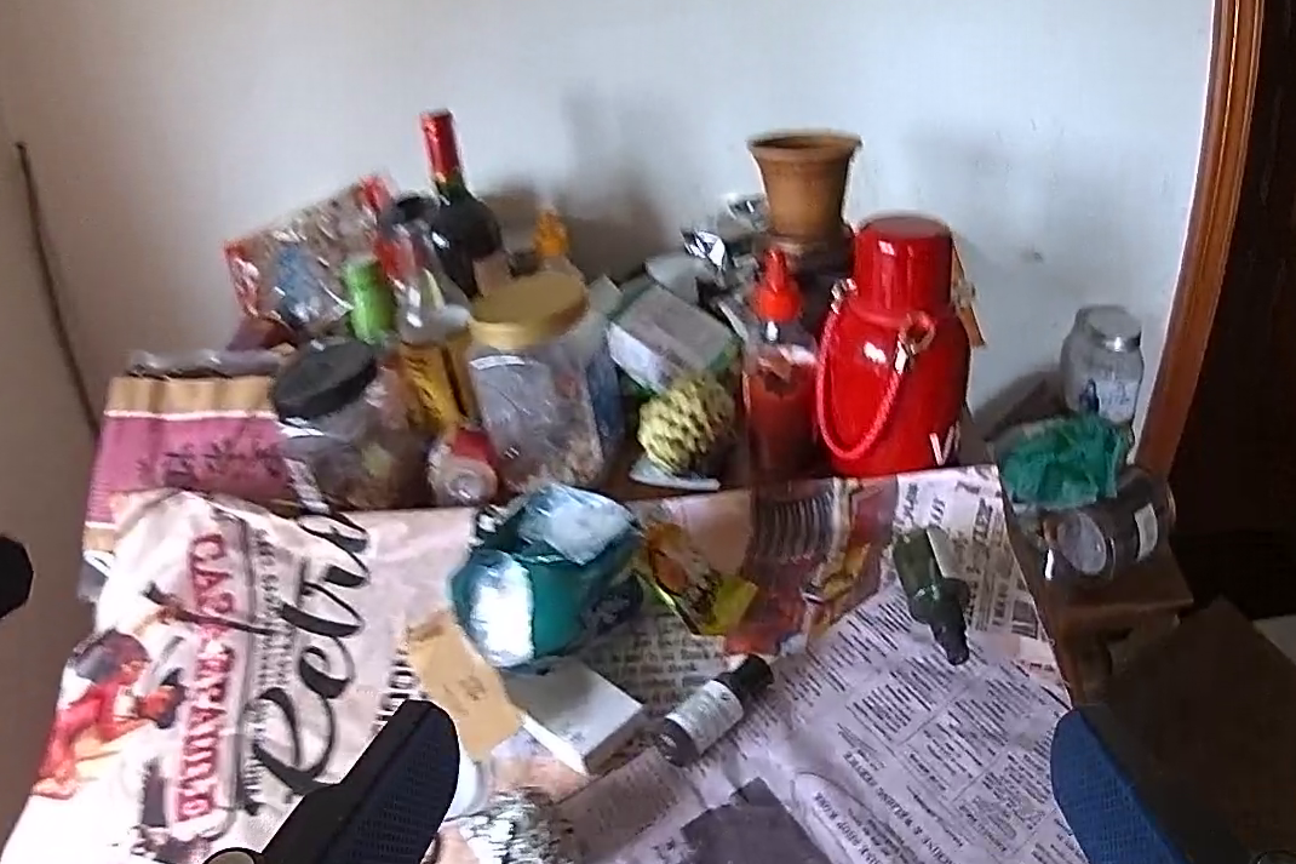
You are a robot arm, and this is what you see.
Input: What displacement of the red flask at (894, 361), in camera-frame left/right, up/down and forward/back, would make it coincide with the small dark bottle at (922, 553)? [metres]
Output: Right: 0.017 m / down: 0.121 m / back: 0.001 m.
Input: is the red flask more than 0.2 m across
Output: No.
